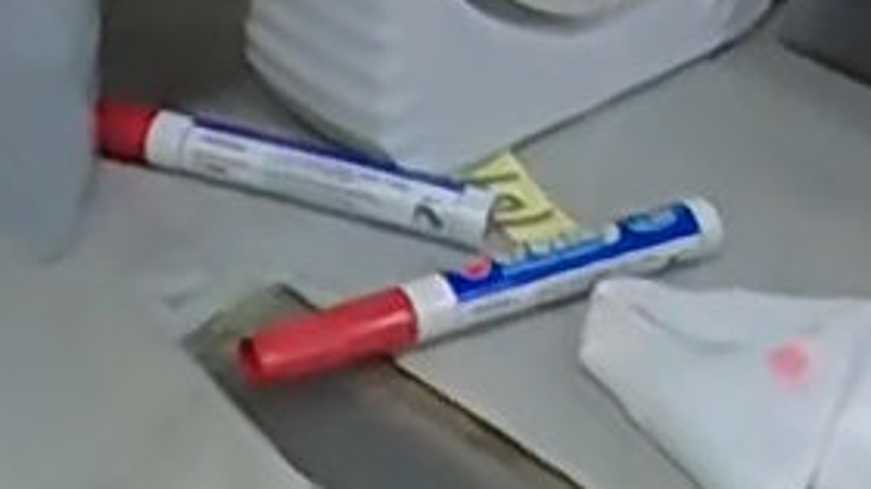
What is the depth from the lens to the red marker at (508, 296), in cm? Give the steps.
Edges: (239, 366), (721, 220)
Physical size across the line of sight ≈ 12.8 cm
Size in the image = √((721 − 239)² + (366 − 220)²) = 504 px
Focal length ≈ 1900 px
Distance from the camera = focal length × physical size / size in the image = 1900 × 12.8 / 504 = 48.3 cm
